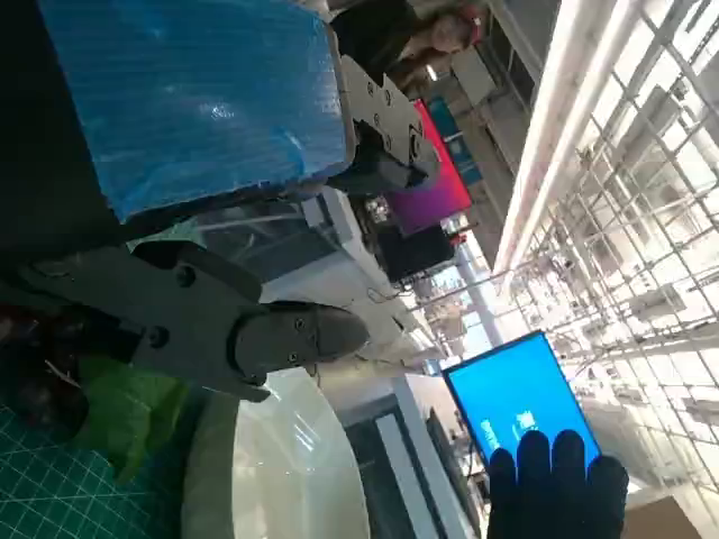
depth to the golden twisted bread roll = no golden twisted bread roll visible
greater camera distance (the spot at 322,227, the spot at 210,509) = the spot at 322,227
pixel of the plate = 282,473
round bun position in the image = no round bun in view
